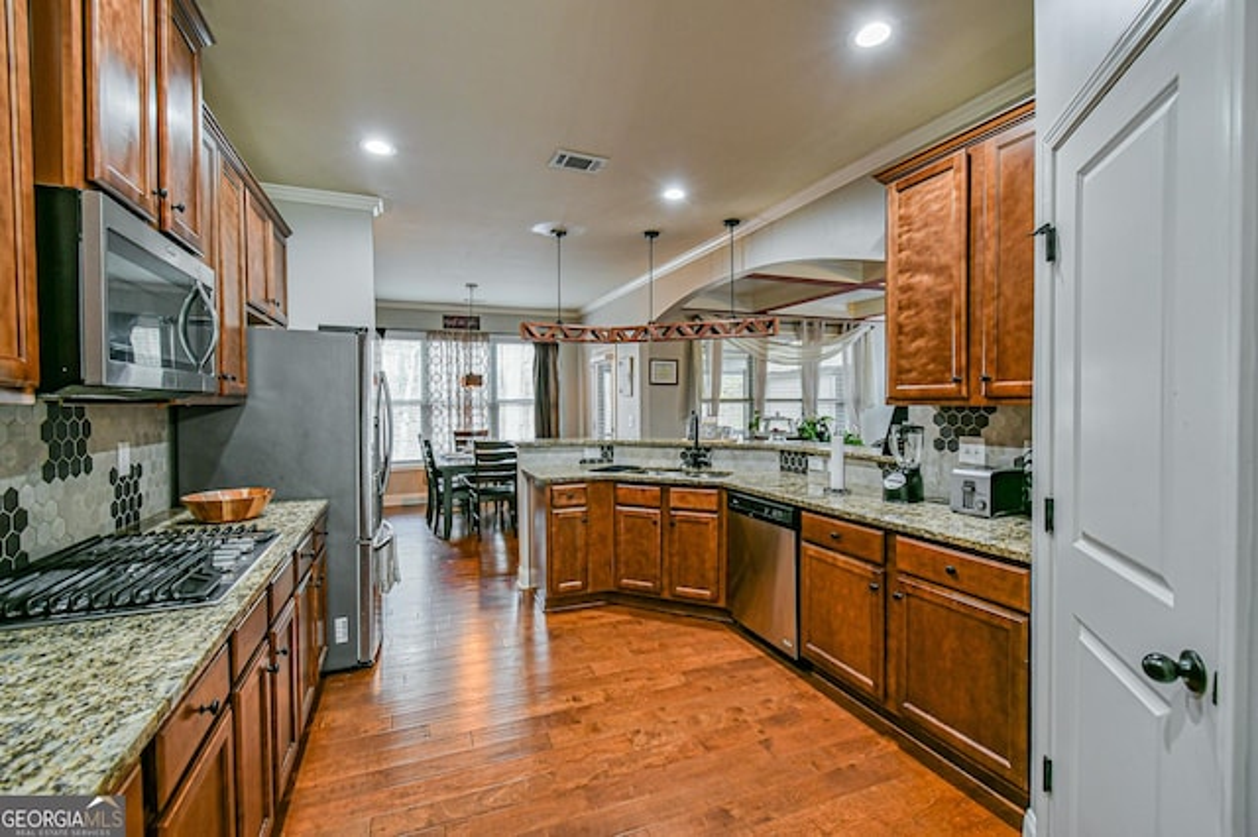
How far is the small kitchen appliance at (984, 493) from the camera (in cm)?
227.9
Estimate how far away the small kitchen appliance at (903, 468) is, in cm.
272.7
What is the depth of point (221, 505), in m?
2.27
